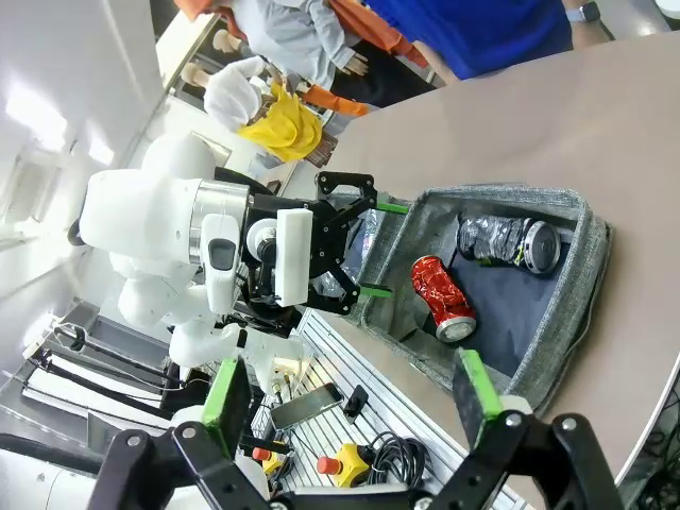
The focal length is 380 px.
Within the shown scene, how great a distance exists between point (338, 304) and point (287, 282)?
0.127 m

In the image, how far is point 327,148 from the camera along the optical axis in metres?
2.788

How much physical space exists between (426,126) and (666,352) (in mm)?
678

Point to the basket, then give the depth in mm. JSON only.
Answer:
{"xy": [553, 319], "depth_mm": 298}

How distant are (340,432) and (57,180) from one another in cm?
368.8

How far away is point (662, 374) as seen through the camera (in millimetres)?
238

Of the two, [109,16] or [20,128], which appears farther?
[109,16]

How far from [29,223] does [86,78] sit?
1.417 metres

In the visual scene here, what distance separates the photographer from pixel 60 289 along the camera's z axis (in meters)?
4.116

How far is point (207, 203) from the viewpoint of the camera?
0.339 metres

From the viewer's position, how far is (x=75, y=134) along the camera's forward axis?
2.971 meters

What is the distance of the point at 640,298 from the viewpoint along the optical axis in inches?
11.28

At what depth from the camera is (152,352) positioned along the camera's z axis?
5.013m

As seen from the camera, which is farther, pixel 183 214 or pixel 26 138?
pixel 26 138

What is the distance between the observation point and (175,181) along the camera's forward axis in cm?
35.0

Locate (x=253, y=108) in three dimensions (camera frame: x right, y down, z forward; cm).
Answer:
(-62.3, -109.4, 255.5)

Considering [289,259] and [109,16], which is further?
[109,16]

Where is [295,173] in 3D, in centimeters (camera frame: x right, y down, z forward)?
(-31.0, -61.1, 260.0)
